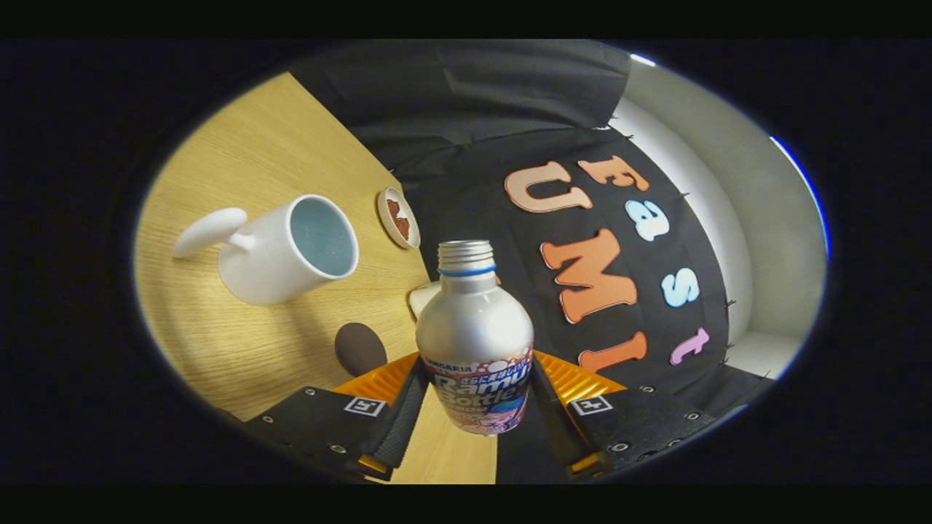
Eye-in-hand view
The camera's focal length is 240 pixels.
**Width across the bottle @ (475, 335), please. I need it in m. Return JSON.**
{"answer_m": 0.059}

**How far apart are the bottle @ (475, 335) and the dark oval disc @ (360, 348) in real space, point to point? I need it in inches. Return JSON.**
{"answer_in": 8.6}

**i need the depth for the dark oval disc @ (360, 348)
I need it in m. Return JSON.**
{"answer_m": 0.252}

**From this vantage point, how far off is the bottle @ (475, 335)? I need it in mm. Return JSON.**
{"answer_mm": 102}

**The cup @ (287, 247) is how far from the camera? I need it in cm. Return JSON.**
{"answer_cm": 9.2}

